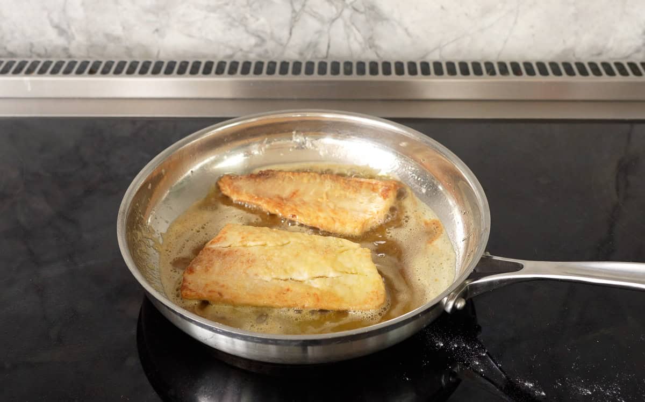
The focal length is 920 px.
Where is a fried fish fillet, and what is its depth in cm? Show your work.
Location: (284, 270)
Edge pixels: (191, 264), (380, 278)
Size in pixels = sqrt((380 - 191)**2 + (278 - 264)**2) = 190 px
Real size ~ 13.2 cm
Distance from the camera = focal length * real size / size in pixels = 920 * 13.2 / 190 = 63.9 cm
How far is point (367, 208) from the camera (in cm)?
70.7
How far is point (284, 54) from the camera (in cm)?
87.7
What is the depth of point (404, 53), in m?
0.87
